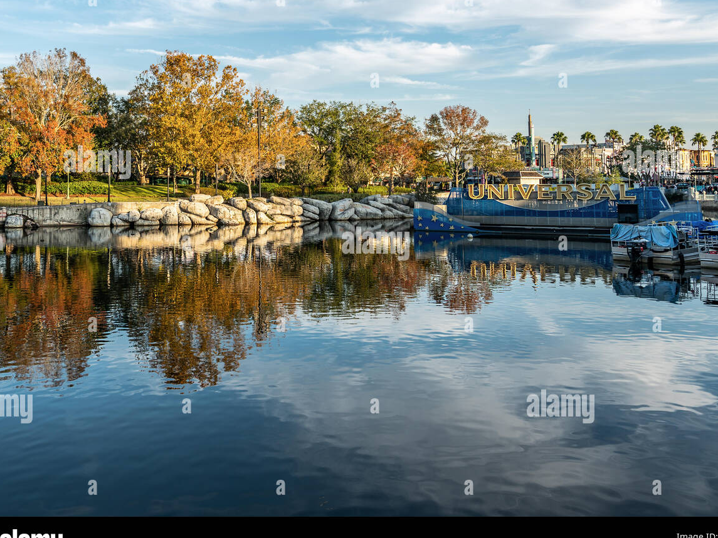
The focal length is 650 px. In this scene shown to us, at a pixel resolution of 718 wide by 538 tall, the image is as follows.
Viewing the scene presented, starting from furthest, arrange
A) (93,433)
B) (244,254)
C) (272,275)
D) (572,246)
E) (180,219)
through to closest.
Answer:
1. (180,219)
2. (572,246)
3. (244,254)
4. (272,275)
5. (93,433)

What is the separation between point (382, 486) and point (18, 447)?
6477 millimetres

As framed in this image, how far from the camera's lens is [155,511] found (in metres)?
9.07

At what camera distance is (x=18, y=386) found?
14699mm

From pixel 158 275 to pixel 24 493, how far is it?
77.9 feet

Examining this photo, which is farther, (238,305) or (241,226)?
(241,226)

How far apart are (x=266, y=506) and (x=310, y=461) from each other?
1.50 m

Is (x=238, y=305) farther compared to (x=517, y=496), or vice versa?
(x=238, y=305)

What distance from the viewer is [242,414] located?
12810mm

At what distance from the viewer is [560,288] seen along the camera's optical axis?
29.2m

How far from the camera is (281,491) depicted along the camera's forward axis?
31.5ft

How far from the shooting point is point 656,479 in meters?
9.70

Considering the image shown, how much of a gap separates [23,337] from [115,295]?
744 centimetres

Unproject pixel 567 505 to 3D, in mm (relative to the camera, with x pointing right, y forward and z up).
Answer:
(2915, 8984, -3320)

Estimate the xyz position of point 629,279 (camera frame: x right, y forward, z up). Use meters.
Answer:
(13.67, 32.37, -0.54)

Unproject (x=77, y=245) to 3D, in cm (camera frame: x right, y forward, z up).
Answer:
(-2119, 4939, 174)

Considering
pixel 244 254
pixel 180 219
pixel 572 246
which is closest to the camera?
pixel 244 254

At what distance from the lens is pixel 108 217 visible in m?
71.7

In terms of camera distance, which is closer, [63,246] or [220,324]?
[220,324]

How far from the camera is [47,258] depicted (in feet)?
134

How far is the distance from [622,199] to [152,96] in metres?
55.3

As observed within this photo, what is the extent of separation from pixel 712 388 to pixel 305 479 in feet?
31.5

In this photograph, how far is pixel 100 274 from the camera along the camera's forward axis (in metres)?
33.2
